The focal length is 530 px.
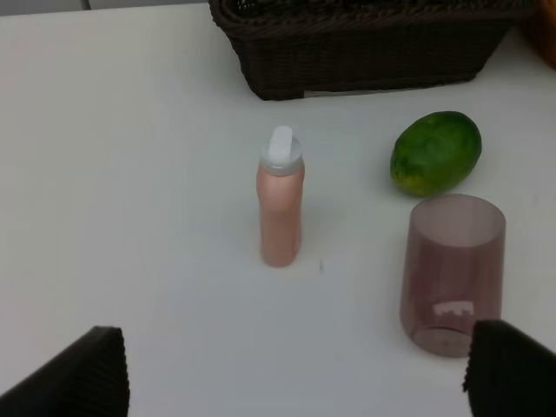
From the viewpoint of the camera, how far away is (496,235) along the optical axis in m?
0.353

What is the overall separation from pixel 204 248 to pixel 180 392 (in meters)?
0.114

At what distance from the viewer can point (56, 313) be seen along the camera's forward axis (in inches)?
15.46

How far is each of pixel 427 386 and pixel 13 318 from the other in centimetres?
29.7

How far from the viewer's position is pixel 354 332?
37.6 cm

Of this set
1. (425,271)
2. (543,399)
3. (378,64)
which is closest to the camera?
(543,399)

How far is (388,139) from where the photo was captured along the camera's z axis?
1.619 ft

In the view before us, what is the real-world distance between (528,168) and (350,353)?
0.238 m

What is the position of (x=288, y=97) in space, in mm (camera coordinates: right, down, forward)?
(12, -106, 528)

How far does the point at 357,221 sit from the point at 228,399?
0.569 feet

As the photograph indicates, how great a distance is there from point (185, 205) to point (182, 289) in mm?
82

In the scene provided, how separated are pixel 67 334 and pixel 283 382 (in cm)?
15.9

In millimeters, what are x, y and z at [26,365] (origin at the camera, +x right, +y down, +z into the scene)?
(-173, 111, 368)

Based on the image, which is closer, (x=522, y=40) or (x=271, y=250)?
(x=271, y=250)

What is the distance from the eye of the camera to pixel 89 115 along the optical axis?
52.8cm

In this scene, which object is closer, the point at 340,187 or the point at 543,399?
the point at 543,399

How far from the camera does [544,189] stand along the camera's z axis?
450 millimetres

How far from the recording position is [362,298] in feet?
1.286

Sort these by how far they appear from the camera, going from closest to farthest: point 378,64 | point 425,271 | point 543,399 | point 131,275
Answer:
point 543,399 → point 425,271 → point 131,275 → point 378,64

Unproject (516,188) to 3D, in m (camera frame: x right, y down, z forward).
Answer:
(0.203, -0.013, 0.452)

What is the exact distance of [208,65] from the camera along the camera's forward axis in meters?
0.571

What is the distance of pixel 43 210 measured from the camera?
0.454m

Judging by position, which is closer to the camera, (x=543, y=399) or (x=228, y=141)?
(x=543, y=399)
